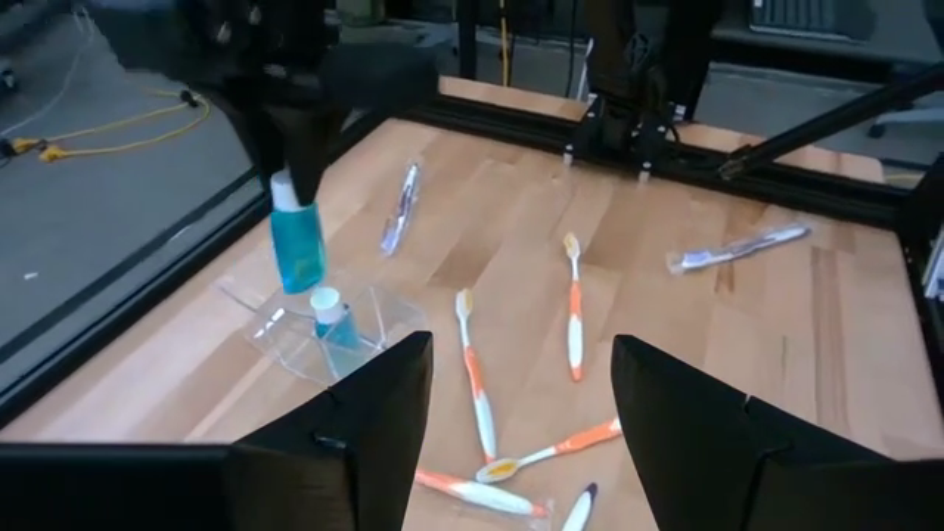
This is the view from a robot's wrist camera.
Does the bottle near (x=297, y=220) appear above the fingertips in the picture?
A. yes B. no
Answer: A. yes
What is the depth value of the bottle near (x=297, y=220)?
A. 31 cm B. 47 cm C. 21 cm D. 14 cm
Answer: A. 31 cm
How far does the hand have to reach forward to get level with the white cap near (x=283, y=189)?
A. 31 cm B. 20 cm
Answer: B. 20 cm
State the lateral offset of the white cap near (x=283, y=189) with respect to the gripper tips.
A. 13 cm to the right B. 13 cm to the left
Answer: B. 13 cm to the left
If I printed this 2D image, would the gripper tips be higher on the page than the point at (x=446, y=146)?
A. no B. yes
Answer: A. no
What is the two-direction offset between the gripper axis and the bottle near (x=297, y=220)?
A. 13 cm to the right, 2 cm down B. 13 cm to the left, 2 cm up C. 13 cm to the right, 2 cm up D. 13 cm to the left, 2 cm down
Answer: D. 13 cm to the left, 2 cm down
